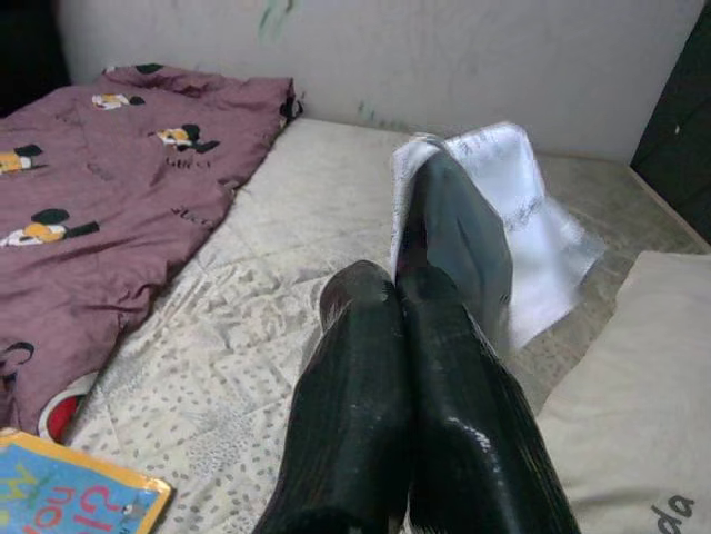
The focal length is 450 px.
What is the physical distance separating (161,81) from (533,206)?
4.994ft

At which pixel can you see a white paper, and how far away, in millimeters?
(522, 211), 141 millimeters

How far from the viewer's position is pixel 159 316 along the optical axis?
25.56 inches

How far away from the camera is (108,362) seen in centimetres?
57.4

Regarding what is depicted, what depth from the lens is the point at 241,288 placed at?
0.716 meters

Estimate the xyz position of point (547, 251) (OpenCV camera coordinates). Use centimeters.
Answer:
(5.8, -0.4, 13.8)

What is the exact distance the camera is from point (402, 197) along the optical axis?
104mm

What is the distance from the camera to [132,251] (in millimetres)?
727

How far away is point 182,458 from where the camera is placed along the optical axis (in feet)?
1.571

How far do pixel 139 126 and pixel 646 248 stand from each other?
1.260m

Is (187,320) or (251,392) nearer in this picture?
(251,392)

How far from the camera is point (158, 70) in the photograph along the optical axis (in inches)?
55.20

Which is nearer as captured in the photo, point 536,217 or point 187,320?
point 536,217

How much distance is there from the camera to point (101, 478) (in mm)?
444

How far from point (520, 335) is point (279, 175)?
39.20 inches

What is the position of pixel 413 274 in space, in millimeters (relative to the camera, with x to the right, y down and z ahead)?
(12, 2, 94)

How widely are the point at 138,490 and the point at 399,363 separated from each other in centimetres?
48.4

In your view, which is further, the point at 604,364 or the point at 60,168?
the point at 60,168
